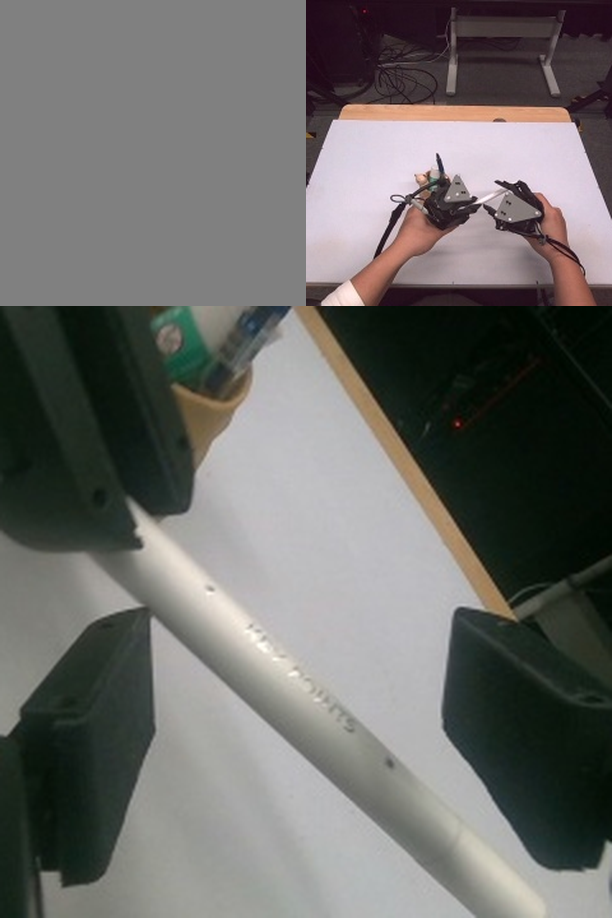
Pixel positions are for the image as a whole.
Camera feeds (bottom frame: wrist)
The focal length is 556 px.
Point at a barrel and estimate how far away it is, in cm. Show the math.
Pixel: (302, 689)
Opposite edges: (299, 749), (341, 705)
Size in the image = sqrt((341 - 299)^2 + (749 - 705)^2) = 61 px
Actual size ≈ 1.1 cm
Distance from the camera = focal length * actual size / size in the image = 556 * 1.1 / 61 = 10.0 cm
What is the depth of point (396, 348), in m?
1.422
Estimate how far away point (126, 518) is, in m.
0.087
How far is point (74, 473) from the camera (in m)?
0.076
